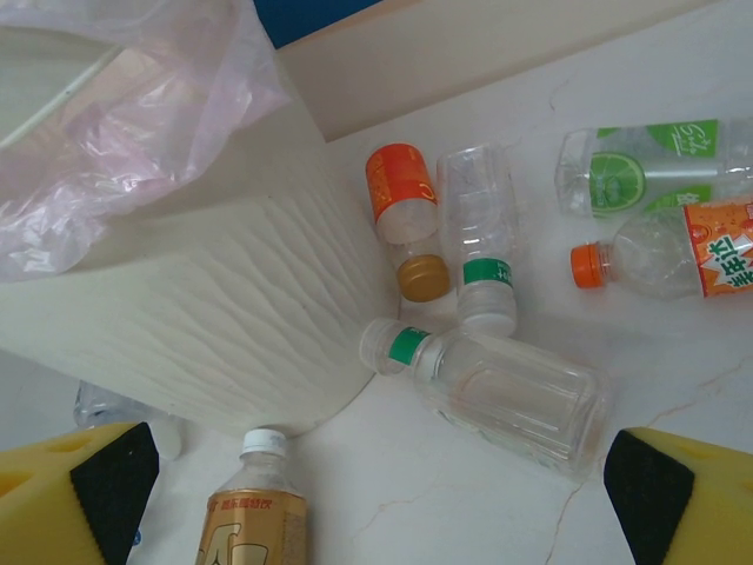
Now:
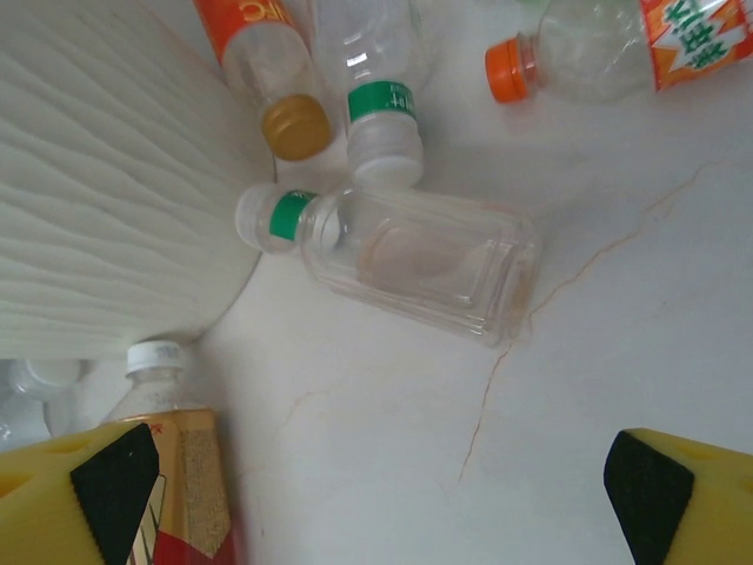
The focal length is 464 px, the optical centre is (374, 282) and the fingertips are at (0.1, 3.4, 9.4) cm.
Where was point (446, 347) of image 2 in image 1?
[525, 476]
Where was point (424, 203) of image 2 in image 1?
[518, 351]
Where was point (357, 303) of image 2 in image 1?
[451, 426]
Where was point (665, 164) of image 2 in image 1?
[714, 352]
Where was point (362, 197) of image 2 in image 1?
[469, 340]
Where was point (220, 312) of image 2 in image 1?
[326, 416]
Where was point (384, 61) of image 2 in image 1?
[491, 245]
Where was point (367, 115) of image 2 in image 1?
[477, 281]
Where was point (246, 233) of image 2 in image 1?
[366, 354]
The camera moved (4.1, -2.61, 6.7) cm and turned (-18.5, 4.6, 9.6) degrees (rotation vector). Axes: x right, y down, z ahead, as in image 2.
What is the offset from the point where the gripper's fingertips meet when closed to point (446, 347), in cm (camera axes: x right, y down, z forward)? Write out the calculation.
Match in image 1: (525, 476)
Lens distortion: small
With the camera's turn undone = (525, 476) rotated by (18.5, -4.6, -9.6) degrees = (492, 292)
Disparity in y = 292 - 347 = -55 px
Pixels from centre = 292 - 282 = 10 px
Depth = (focal length * move down - pixels from centre * move ahead) / disparity = (464 * (-2.61) - 10 * 6.7) / (-55) = (-1211.04 - 67) / (-55) = -1278.04 / (-55) = 23.2 cm
Right of the camera = (x - centre x) * depth / focal length = (446 - 374) * 23.2 / 464 = 3.6 cm
Down from the camera = (y - centre y) * depth / focal length = (347 - 282) * 23.2 / 464 = 3.2 cm
From the fingertips = (right, down, depth) - fingertips = (3.6, 3.2, 23.2) - (0.1, 3.4, 9.4) = (3.5, -0.2, 13.8) cm
If I closed now, would that point be between the fingertips? no
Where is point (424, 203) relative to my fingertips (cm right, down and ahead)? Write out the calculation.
Match in image 1: (518, 351)
Lens distortion: small
With the camera's turn undone = (518, 351) rotated by (18.5, -4.6, -9.6) degrees = (476, 179)
Disparity in x = 476 - 424 = 52 px
Pixels from centre = 476 - 374 = 102 px
Depth = (focal length * move right - pixels from centre * move ahead) / disparity = (464 * 4.1 - 102 * 6.7) / 52 = (1902.4 - 683.4) / 52 = 1219 / 52 = 23.4 cm
Right of the camera = (x - centre x) * depth / focal length = (424 - 374) * 23.4 / 464 = 2.5 cm
Down from the camera = (y - centre y) * depth / focal length = (203 - 282) * 23.4 / 464 = -4.0 cm
From the fingertips = (right, down, depth) - fingertips = (2.5, -4.0, 23.4) - (0.1, 3.4, 9.4) = (2.4, -7.4, 14.0) cm
If I closed now, would that point be between the fingertips? no
